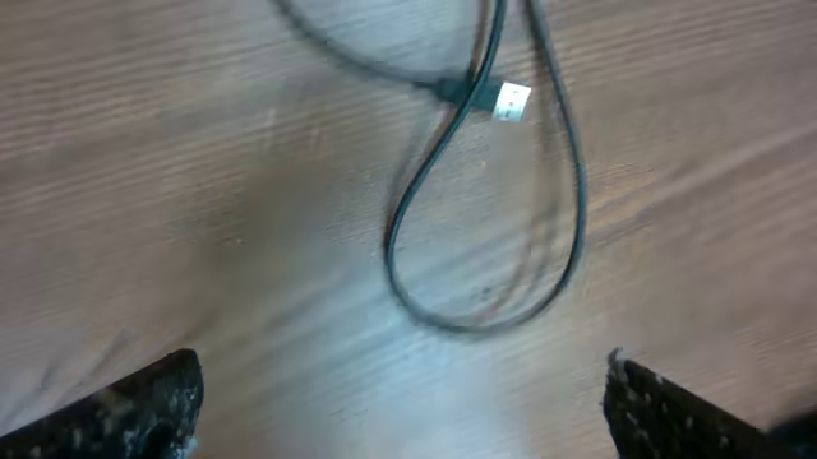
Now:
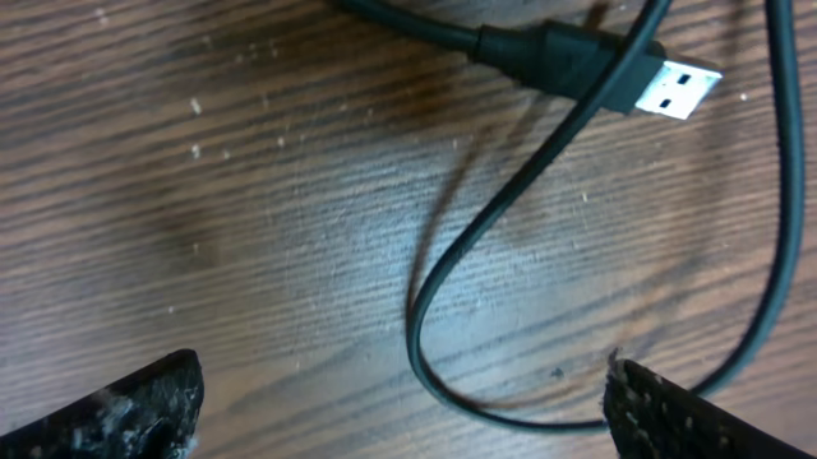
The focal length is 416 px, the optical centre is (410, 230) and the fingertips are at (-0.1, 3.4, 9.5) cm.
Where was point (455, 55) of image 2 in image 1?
[405, 85]
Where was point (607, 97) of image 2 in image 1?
[473, 101]
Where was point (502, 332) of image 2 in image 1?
[447, 257]
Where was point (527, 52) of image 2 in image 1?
[437, 85]
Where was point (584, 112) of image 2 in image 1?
[462, 111]
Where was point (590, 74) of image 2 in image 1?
[469, 91]
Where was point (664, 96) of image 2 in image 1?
[508, 100]
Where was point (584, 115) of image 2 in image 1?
[462, 112]
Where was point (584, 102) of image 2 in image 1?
[462, 107]
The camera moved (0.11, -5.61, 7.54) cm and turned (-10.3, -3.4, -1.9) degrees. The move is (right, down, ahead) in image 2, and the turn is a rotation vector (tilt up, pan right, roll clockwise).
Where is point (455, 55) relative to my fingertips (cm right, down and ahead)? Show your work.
Match in image 1: (405, 85)
Lens distortion: small
Corrected for the turn = (405, 85) rotated by (10.3, 3.4, 1.9) degrees = (437, -5)
Disparity in y = -5 − 55 = -60 px
Pixels from centre = -5 − 230 = -235 px
Depth = (focal length × move down − pixels from centre × move ahead) / disparity = (416 × (-5.61) − (-235) × 7.54) / (-60) = (-2333.76 − (-1771.9)) / (-60) = -561.86 / (-60) = 9.4 cm
Right of the camera = (x − centre x) × depth / focal length = (455 − 410) × 9.4 / 416 = 1.0 cm
Down from the camera = (y − centre y) × depth / focal length = (55 − 230) × 9.4 / 416 = -4.0 cm
From the fingertips = (right, down, depth) − fingertips = (1.0, -4.0, 9.4) − (-0.1, 3.4, 9.5) = (1.1, -7.4, -0.1) cm
Between the fingers? no
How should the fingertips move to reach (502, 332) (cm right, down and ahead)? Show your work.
Match in image 1: (447, 257)
Lens distortion: small
Corrected for the turn = (447, 257) rotated by (10.3, 3.4, 1.9) degrees = (473, 184)
Disparity in y = 184 − 332 = -148 px
Pixels from centre = 184 − 230 = -46 px
Depth = (focal length × move down − pixels from centre × move ahead) / disparity = (416 × (-5.61) − (-46) × 7.54) / (-148) = (-2333.76 − (-346.84)) / (-148) = -1986.92 / (-148) = 13.4 cm
Right of the camera = (x − centre x) × depth / focal length = (502 − 410) × 13.4 / 416 = 3.0 cm
Down from the camera = (y − centre y) × depth / focal length = (332 − 230) × 13.4 / 416 = 3.3 cm
From the fingertips = (right, down, depth) − fingertips = (3.0, 3.3, 13.4) − (-0.1, 3.4, 9.5) = (3.1, -0.1, 3.9) cm
Between the fingers? no
